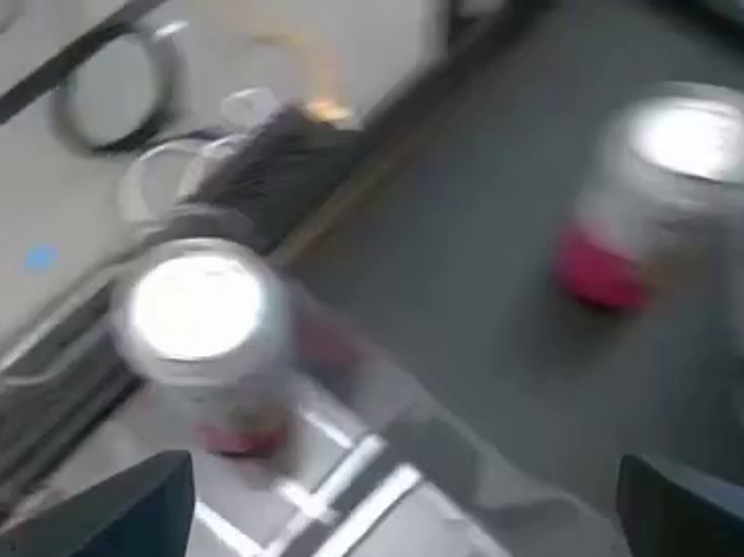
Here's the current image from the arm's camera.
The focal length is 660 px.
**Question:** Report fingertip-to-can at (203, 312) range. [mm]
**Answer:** 170 mm

